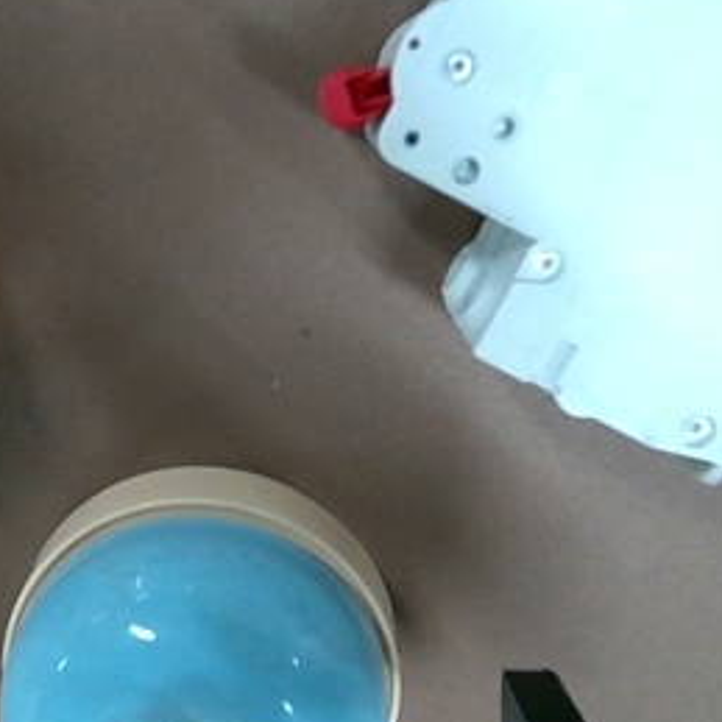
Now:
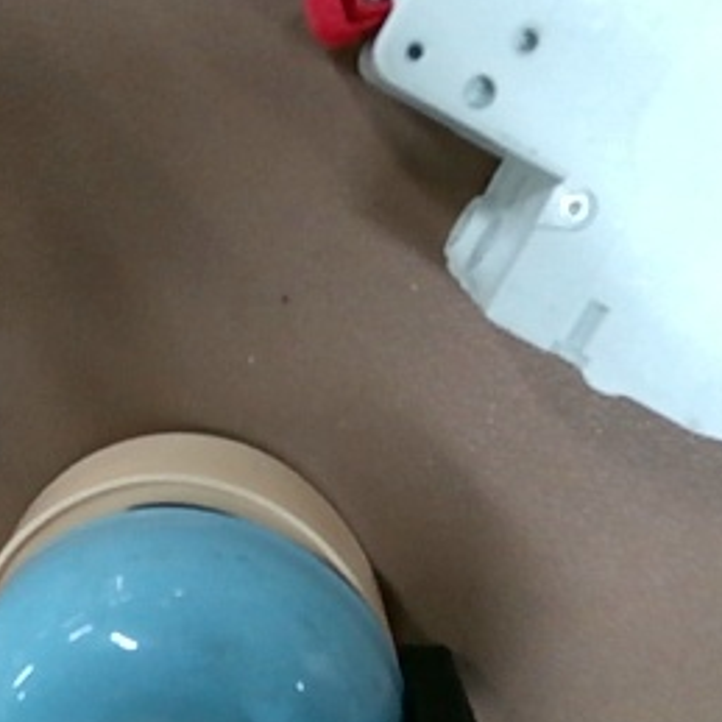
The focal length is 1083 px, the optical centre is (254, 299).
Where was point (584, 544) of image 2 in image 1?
[568, 538]
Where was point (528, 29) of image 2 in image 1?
[505, 118]
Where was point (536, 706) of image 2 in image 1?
hidden
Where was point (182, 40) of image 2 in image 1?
[212, 111]
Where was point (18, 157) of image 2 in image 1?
[71, 214]
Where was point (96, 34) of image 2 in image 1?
[137, 108]
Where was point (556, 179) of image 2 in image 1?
[531, 241]
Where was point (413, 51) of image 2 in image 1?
[410, 138]
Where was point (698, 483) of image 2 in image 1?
[666, 483]
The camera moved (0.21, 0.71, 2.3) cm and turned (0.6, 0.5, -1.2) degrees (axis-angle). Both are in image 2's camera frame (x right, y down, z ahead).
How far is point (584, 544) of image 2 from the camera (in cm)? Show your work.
In image 1: (568, 538)
Lens distortion: small
Without the rotation = (568, 538) rotated by (-0.6, -0.5, 1.2) degrees = (553, 556)
Disparity in x = 553 - 584 = -31 px
Pixels from centre = 553 - 254 = 299 px
Depth = (focal length * move right - pixels from centre * move ahead) / disparity = (1083 * 0.21 - 299 * 2.3) / (-31) = (227.43 - 687.7) / (-31) = -460.27 / (-31) = 14.8 cm
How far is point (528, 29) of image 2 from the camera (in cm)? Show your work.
In image 1: (505, 118)
Lens distortion: small
Without the rotation = (505, 118) rotated by (-0.6, -0.5, 1.2) degrees = (498, 135)
Disparity in y = 135 - 29 = 106 px
Pixels from centre = 135 - 299 = -164 px
Depth = (focal length * move down - pixels from centre * move ahead) / disparity = (1083 * 0.71 - (-164) * 2.3) / 106 = (768.93 - (-377.2)) / 106 = 1146.13 / 106 = 10.8 cm
